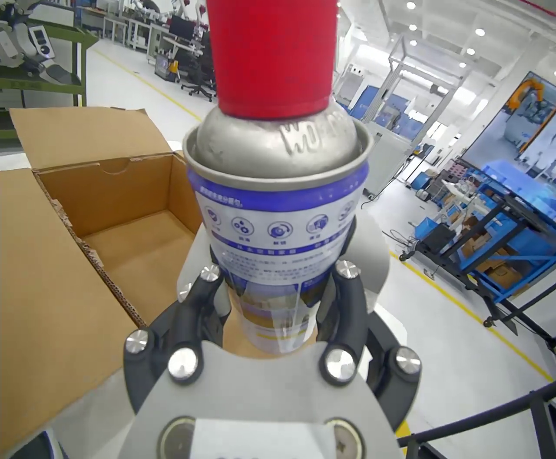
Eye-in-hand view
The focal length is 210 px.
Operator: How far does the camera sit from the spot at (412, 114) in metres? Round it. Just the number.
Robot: 3.6
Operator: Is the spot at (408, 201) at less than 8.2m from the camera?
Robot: Yes.
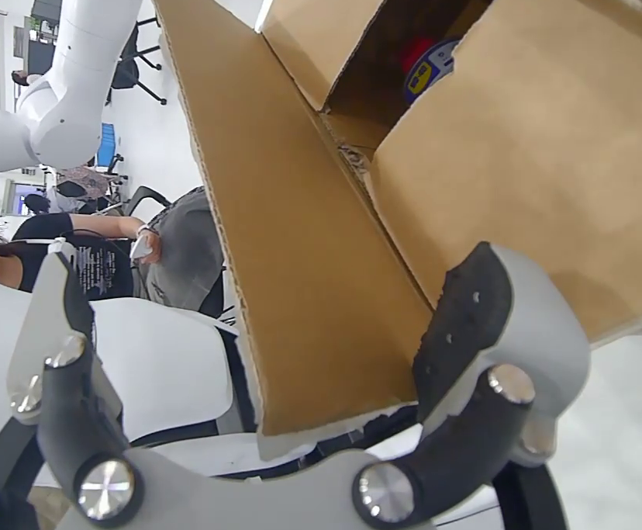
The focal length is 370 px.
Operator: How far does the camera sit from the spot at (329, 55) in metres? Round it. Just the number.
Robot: 0.2
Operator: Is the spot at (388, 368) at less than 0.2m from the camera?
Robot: Yes.
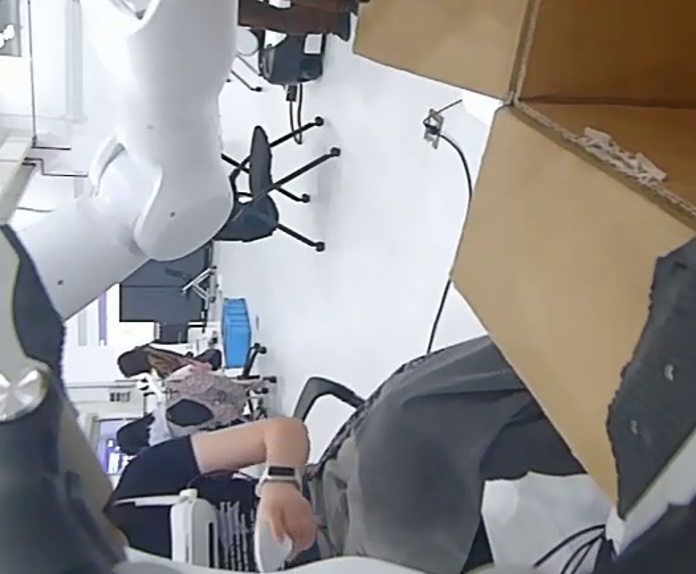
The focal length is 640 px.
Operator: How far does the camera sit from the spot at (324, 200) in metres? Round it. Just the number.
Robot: 3.3
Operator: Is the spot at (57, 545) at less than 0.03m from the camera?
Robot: No.
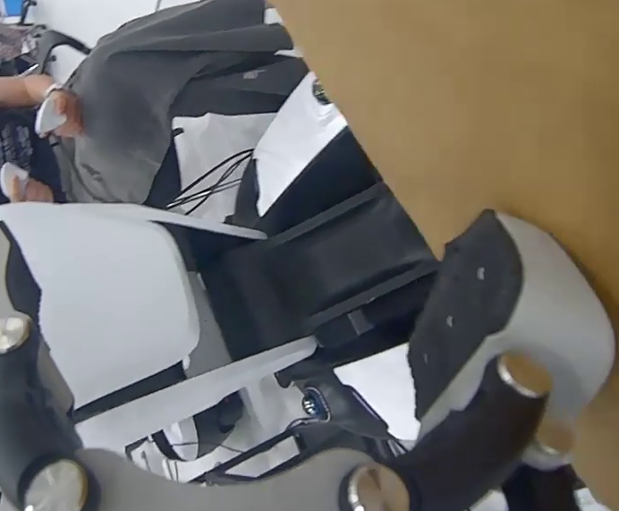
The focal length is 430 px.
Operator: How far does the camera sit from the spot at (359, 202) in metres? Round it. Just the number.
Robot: 0.7
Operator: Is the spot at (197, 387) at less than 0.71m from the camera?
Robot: Yes.
